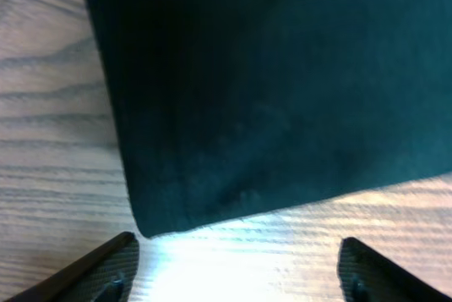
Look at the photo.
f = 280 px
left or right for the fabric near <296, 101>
Right
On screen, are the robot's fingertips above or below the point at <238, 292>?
Above
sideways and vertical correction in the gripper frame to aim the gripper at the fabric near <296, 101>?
2.3 cm to the right and 4.2 cm up
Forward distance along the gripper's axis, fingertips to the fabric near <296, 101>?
About 3.3 cm
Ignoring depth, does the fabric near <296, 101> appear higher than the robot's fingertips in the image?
Yes
